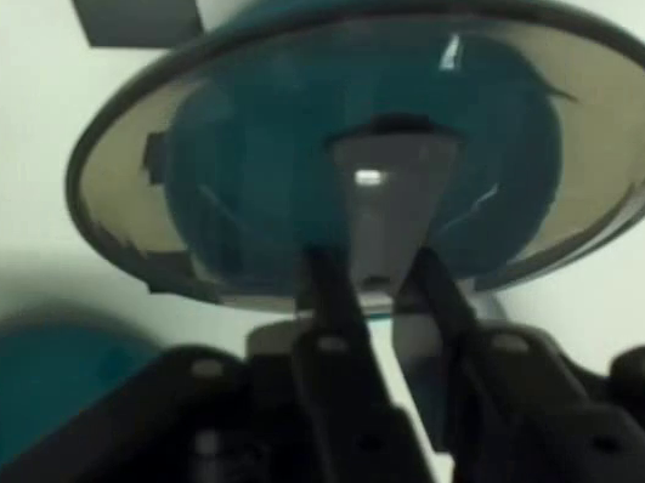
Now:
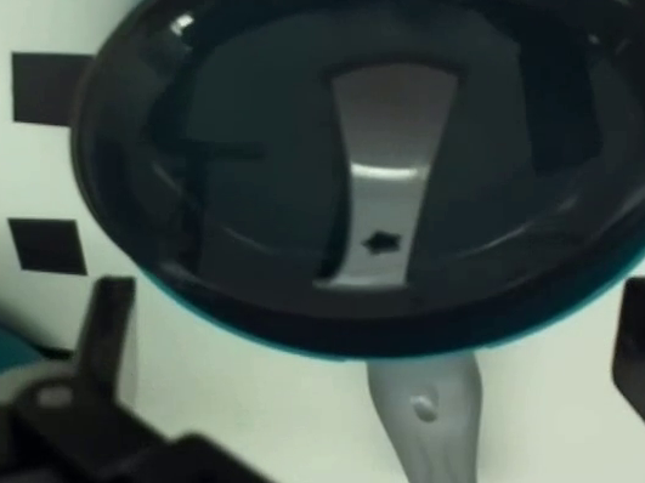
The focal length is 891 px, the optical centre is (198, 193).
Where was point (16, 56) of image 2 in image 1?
[150, 136]
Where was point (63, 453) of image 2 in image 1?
on the gripper
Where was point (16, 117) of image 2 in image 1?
[149, 179]
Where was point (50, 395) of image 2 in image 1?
on the gripper
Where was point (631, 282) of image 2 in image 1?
moved
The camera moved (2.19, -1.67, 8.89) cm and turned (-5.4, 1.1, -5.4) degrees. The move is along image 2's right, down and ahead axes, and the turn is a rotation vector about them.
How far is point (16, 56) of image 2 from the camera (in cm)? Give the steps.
In image 1: (150, 136)
Lens distortion: small
With the camera's turn undone = (150, 136) rotated by (5.4, -1.1, 5.4) degrees = (142, 46)
Parallax in x = 142 - 16 = 126 px
Pixels from centre = 142 - 198 = -56 px
Depth = (focal length * move right - pixels from centre * move ahead) / parallax = (891 * 2.19 - (-56) * 8.89) / 126 = (1951.29 - (-497.84)) / 126 = 2449.13 / 126 = 19.4 cm
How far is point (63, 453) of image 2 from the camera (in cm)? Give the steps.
In image 1: it moves with the camera, so can't triangulate
Depth: about 10.3 cm
